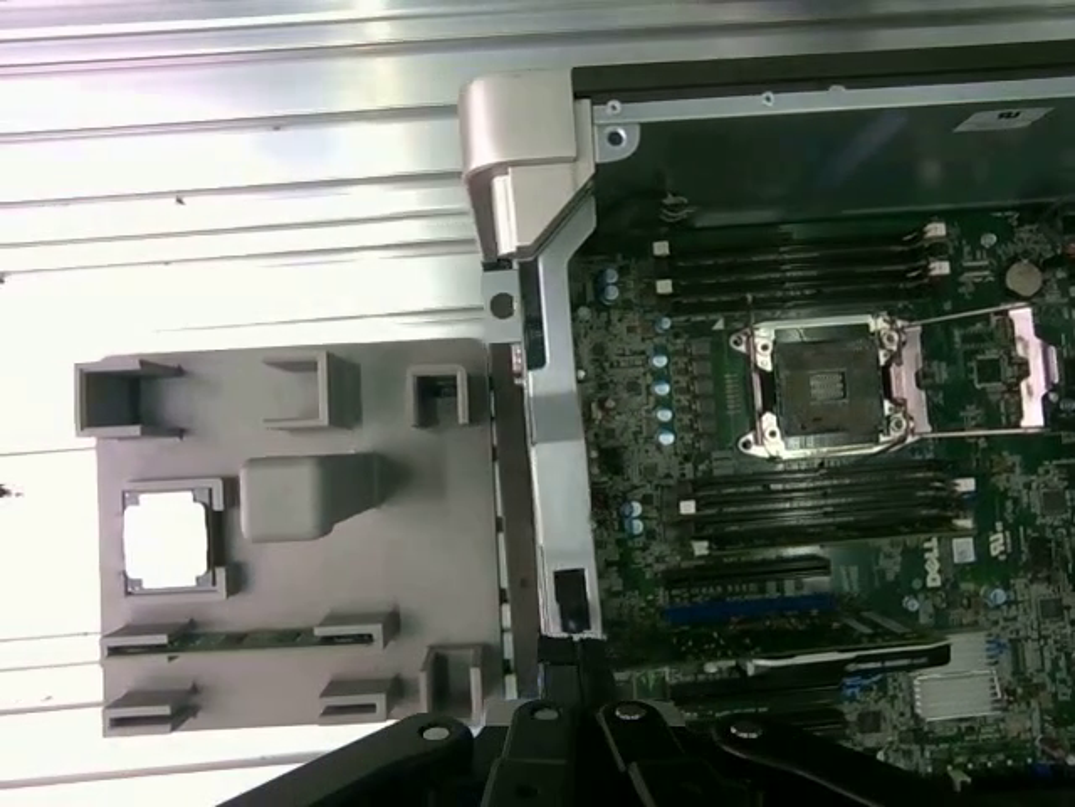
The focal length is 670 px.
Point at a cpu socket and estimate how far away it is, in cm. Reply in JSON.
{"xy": [827, 402], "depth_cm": 36.0}
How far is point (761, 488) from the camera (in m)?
0.359
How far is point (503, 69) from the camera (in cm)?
38.4
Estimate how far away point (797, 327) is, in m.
0.362
